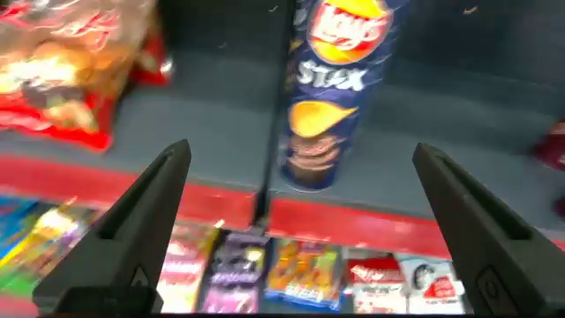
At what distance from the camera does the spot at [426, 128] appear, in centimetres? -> 41.6 centimetres.
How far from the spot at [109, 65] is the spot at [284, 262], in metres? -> 0.479 metres.
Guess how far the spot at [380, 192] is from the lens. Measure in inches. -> 11.8 inches.
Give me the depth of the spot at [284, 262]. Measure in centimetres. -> 61.3 centimetres.
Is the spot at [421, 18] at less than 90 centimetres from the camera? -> Yes.
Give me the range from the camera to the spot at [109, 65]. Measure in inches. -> 12.3 inches.
